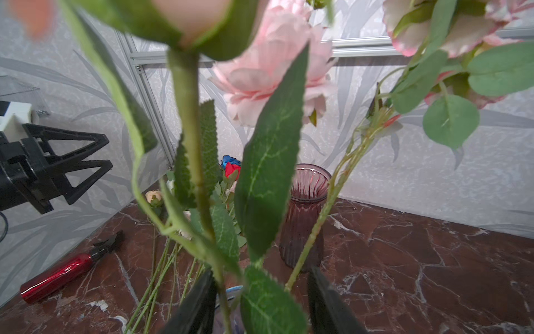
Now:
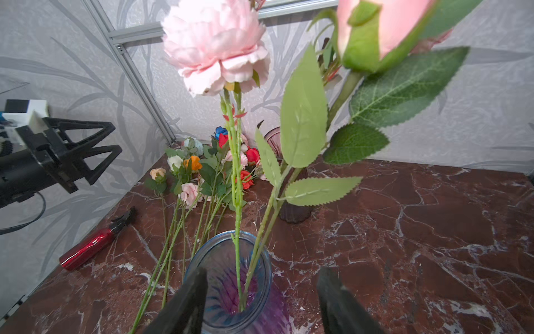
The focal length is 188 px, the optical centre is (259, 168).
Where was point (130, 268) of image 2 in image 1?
[104, 307]
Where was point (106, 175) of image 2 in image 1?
[98, 191]
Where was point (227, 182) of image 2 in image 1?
[230, 215]
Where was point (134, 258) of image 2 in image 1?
[111, 295]
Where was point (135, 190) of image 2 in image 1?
[126, 211]
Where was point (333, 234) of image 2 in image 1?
[346, 290]
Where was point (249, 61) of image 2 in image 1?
[318, 94]
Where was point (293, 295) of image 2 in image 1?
out of view
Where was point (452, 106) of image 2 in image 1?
[469, 163]
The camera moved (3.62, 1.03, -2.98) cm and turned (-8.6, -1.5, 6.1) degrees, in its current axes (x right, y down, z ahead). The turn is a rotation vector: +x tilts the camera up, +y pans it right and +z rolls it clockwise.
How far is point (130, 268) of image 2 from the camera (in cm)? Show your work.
In image 1: (104, 307)
Lens distortion: small, but non-square pixels can throw off triangulation
Depth by eye ≈ 47.9 cm
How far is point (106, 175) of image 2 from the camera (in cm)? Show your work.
In image 1: (98, 191)
Lens distortion: small
With the camera's turn undone = (98, 191) rotated by (8.6, 1.5, -6.1) degrees = (110, 179)
Shift in x = 110 - 106 = 4 px, too small to triangulate
Depth by eye ≈ 69.5 cm
